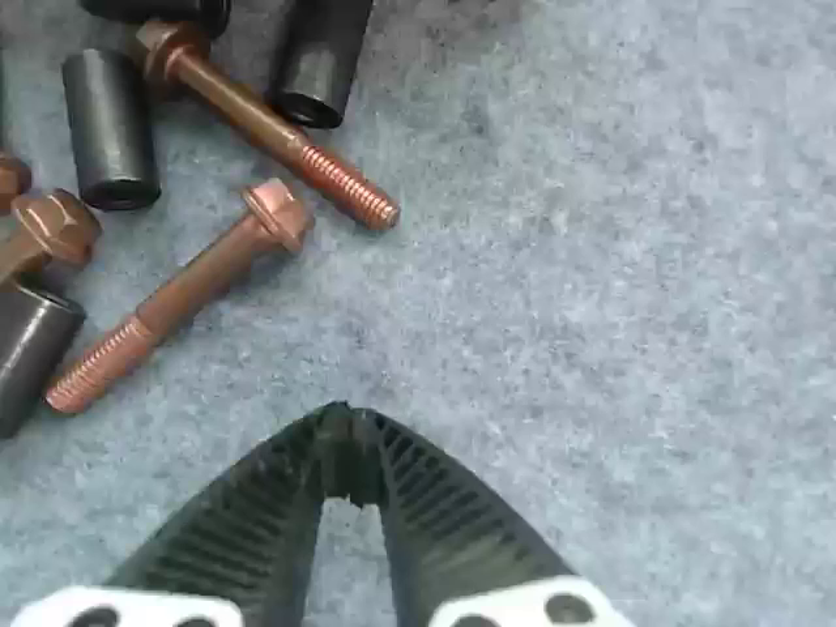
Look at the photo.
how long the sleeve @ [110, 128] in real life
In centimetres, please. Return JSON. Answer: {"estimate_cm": 3.7}
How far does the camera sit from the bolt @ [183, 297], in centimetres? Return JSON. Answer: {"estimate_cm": 13.1}
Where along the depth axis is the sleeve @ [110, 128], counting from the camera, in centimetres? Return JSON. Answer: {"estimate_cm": 13.4}
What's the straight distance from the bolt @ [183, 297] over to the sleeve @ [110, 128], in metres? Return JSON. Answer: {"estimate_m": 0.042}
